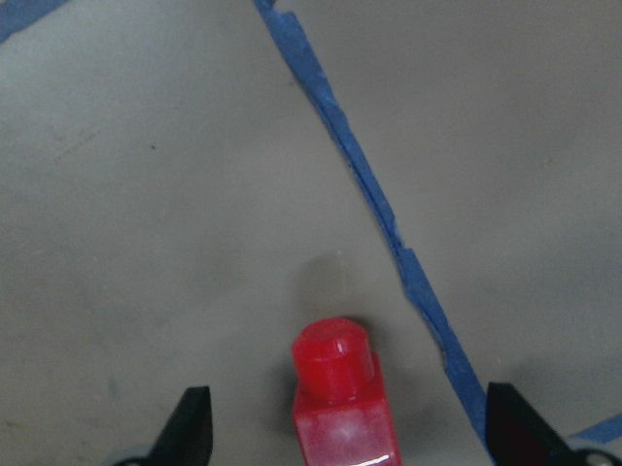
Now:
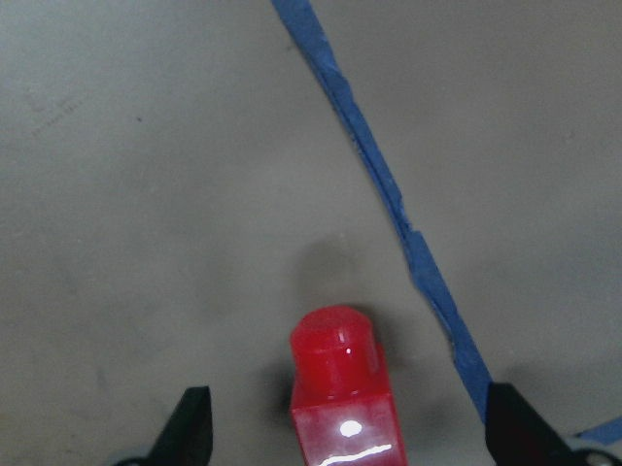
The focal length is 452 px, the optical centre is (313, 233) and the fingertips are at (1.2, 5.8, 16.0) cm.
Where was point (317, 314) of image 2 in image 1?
[317, 325]
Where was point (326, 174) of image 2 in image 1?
[324, 196]
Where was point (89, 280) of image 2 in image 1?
[104, 295]
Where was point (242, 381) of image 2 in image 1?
[246, 388]
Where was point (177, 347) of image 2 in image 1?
[185, 356]
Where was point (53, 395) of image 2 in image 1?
[66, 404]
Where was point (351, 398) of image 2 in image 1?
[348, 403]
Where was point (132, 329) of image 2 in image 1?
[143, 341]
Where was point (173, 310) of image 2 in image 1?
[181, 322]
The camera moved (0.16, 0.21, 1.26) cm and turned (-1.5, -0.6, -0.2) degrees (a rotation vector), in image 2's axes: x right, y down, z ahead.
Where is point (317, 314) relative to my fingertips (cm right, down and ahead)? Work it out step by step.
Match in image 1: (317, 325)
Lens distortion: small
With the camera's turn undone = (317, 325) rotated by (1.5, 0.6, 0.2) degrees = (321, 313)
Disparity in x = 321 - 317 = 4 px, too small to triangulate
Depth ~ 15.1 cm
Right of the camera = (x - centre x) * depth / focal length = (317 - 313) * 15.1 / 452 = 0.1 cm
Down from the camera = (y - centre y) * depth / focal length = (314 - 233) * 15.1 / 452 = 2.7 cm
Offset = (right, down, depth) - fingertips = (0.1, 2.7, 15.1) - (1.2, 5.8, 16.0) = (-1.1, -3.1, -0.9) cm
Would the fingertips close on that exact spot? no
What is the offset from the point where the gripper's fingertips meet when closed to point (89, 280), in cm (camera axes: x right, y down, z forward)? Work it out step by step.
Match in image 1: (104, 295)
Lens distortion: small
With the camera's turn undone = (104, 295) rotated by (1.5, 0.6, 0.2) degrees = (110, 282)
Disparity in x = 110 - 89 = 21 px
Pixels from centre = 110 - 313 = -203 px
Depth = (focal length * move right - pixels from centre * move ahead) / disparity = (452 * 0.16 - (-203) * 1.26) / 21 = (72.32 - (-255.78)) / 21 = 328.1 / 21 = 15.6 cm
Right of the camera = (x - centre x) * depth / focal length = (89 - 313) * 15.6 / 452 = -7.7 cm
Down from the camera = (y - centre y) * depth / focal length = (280 - 233) * 15.6 / 452 = 1.6 cm
Offset = (right, down, depth) - fingertips = (-7.7, 1.6, 15.6) - (1.2, 5.8, 16.0) = (-8.9, -4.2, -0.4) cm
Would the fingertips close on that exact spot? no
